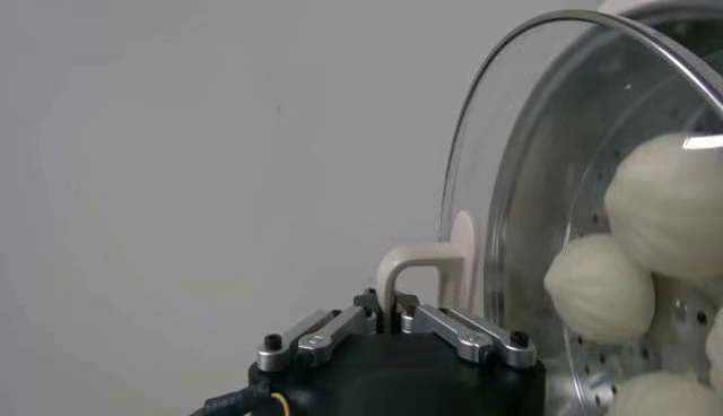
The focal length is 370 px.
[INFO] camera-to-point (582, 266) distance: 10 in.
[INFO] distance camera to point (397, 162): 20 in.
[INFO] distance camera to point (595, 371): 11 in.
